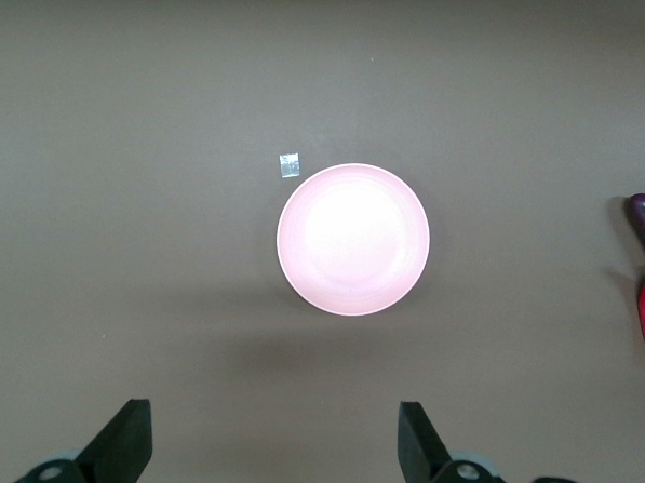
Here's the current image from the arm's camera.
1. Give me the in-plane correction for aiming the gripper at the pink plate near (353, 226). Report lengths in cm. Digits only. Count left and up as positive.
(-7.7, +6.2)
2. If the gripper moves 30 centimetres in the direction it points, is it still short of the pink plate, or not?
Yes.
3. how far from the small pale scrap are the gripper tips right now
Report lengths in cm. Digits only.
43.2
